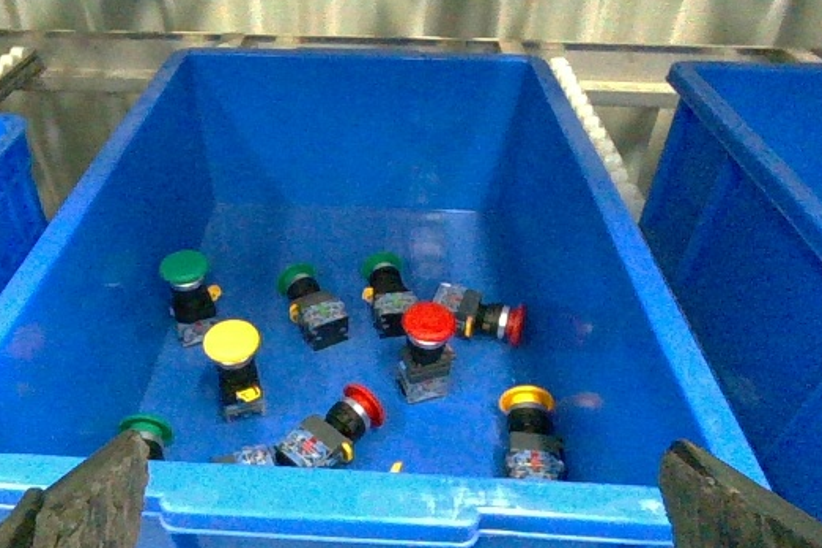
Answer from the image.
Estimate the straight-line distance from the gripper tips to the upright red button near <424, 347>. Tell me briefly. Estimated at 37.3 cm.
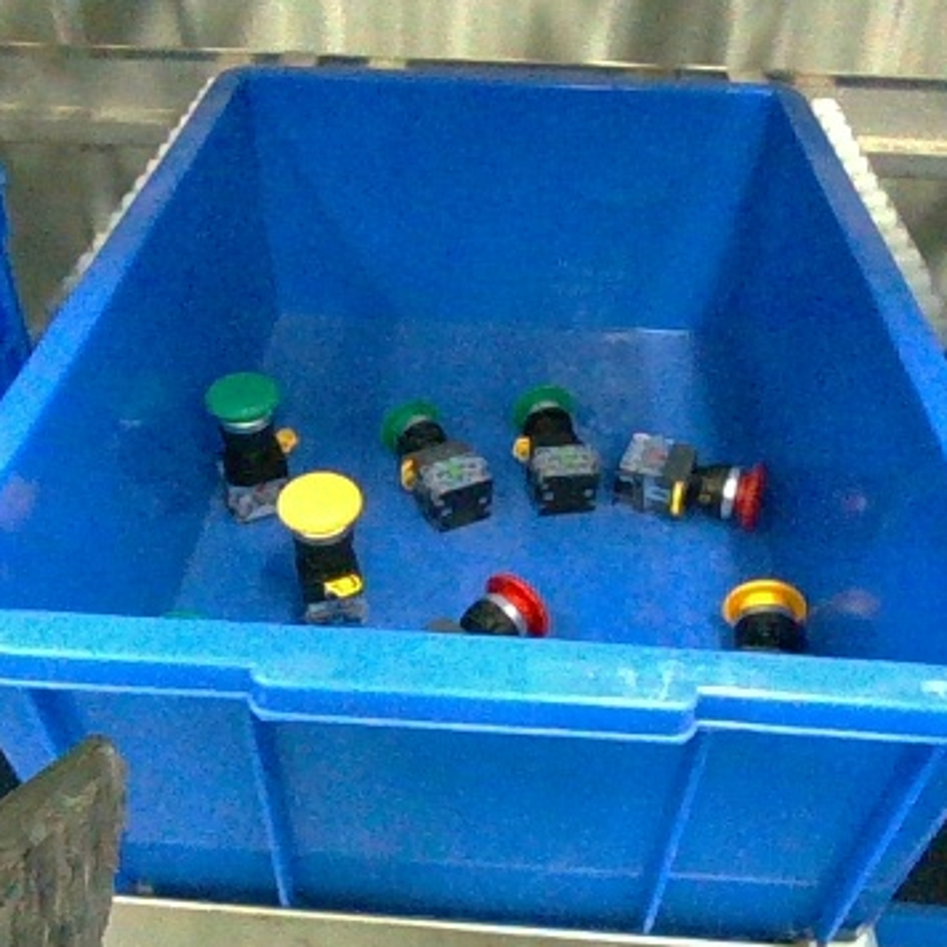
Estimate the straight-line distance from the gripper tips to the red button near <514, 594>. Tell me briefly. Estimated at 40.4 cm.
